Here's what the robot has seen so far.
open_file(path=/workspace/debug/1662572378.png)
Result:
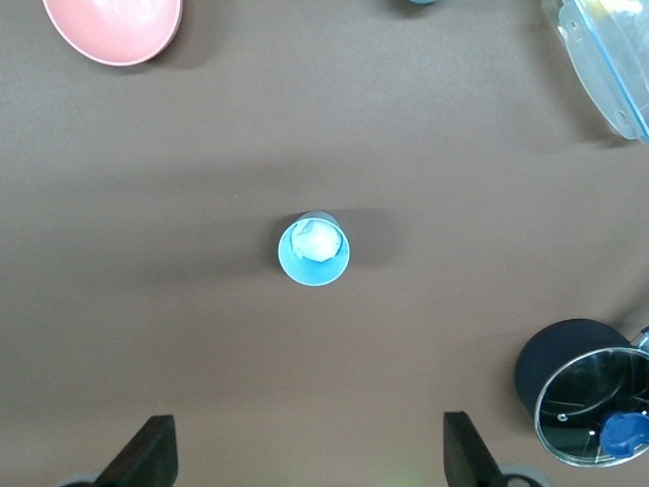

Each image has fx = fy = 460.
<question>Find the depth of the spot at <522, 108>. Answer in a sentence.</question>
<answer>It's 51 cm away.</answer>
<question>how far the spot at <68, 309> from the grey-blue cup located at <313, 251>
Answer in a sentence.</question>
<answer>It comes to 34 cm.</answer>
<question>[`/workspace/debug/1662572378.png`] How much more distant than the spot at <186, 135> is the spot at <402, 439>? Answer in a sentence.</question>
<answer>It's 11 cm farther away.</answer>
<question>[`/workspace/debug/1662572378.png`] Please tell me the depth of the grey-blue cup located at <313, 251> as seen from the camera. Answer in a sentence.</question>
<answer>I'd say 55 cm.</answer>
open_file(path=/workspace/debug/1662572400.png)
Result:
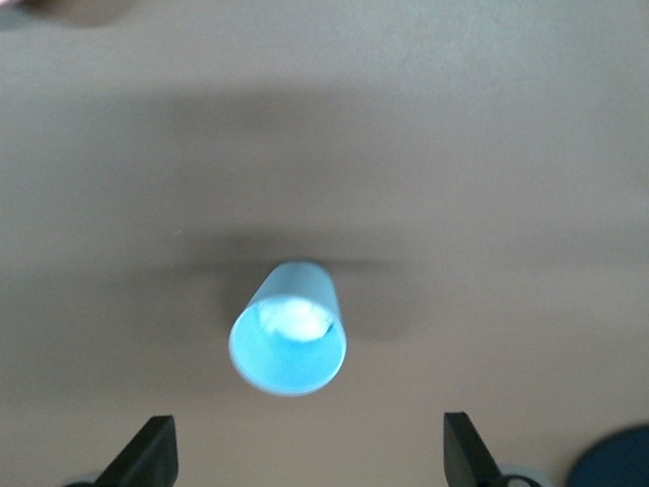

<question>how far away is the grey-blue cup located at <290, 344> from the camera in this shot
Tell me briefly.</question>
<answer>Roughly 36 cm from the viewpoint.</answer>
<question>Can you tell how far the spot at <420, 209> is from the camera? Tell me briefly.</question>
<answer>Somewhere near 35 cm.</answer>
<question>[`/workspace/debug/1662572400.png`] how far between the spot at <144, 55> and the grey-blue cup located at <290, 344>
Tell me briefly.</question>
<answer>Roughly 23 cm in a straight line.</answer>
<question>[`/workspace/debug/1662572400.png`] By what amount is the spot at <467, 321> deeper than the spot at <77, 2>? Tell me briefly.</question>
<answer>Looks like 7 cm.</answer>
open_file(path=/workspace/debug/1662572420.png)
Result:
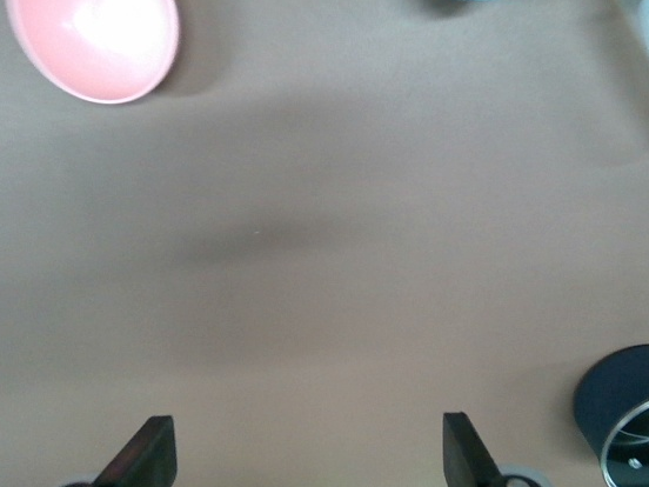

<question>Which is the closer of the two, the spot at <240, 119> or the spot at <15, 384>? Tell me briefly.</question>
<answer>Should be the spot at <240, 119>.</answer>
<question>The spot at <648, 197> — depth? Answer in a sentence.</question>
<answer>Its depth is about 45 cm.</answer>
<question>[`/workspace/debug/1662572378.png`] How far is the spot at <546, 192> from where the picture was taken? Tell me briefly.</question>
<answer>Roughly 54 cm.</answer>
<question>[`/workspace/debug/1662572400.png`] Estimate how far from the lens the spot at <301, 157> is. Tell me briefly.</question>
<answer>34 cm from the camera.</answer>
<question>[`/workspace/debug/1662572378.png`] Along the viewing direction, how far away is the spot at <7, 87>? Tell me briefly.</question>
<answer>Approximately 53 cm.</answer>
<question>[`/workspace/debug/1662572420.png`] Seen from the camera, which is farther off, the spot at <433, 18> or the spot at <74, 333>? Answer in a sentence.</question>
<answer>The more distant is the spot at <74, 333>.</answer>
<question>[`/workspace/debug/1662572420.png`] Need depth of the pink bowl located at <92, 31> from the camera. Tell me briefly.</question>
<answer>42 cm or so.</answer>
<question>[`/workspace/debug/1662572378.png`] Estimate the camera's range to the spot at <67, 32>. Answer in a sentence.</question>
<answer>I'd estimate 47 cm.</answer>
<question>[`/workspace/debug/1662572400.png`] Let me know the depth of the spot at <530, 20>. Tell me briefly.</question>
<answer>Estimated at 29 cm.</answer>
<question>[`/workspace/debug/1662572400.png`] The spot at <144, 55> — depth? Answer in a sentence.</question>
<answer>It's roughly 32 cm from the lens.</answer>
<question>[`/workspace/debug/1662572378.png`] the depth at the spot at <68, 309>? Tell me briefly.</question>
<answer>About 61 cm.</answer>
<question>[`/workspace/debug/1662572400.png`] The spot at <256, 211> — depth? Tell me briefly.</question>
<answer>Roughly 35 cm.</answer>
